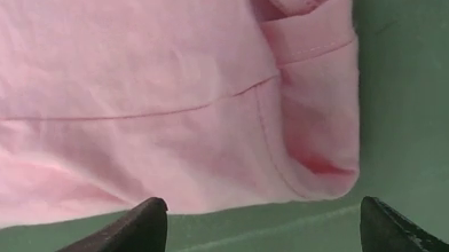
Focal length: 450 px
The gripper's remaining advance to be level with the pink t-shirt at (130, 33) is 0.066 meters.
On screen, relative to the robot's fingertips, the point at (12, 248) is lower.
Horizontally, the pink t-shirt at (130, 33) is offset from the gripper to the left.
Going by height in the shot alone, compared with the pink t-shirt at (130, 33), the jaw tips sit lower.
